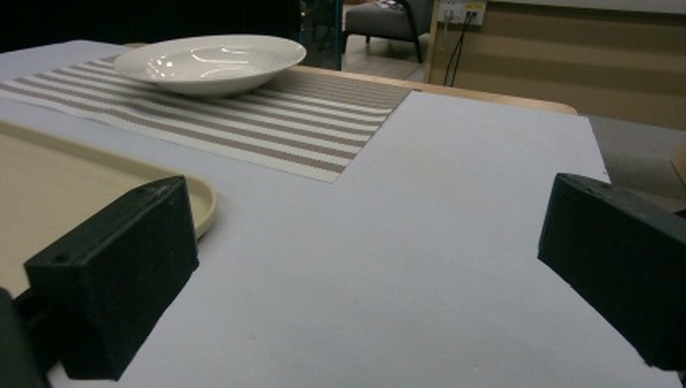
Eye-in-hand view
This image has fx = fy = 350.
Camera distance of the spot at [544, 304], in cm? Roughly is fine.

The camera is 17 cm from the spot at [544, 304].

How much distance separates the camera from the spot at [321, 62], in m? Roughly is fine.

Roughly 1.78 m from the viewpoint.

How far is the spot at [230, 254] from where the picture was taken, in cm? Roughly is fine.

20 cm from the camera.

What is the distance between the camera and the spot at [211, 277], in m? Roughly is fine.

0.18 m.

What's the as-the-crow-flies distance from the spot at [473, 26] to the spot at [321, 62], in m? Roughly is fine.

I'd say 0.75 m.

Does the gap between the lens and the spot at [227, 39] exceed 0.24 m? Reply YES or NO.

YES

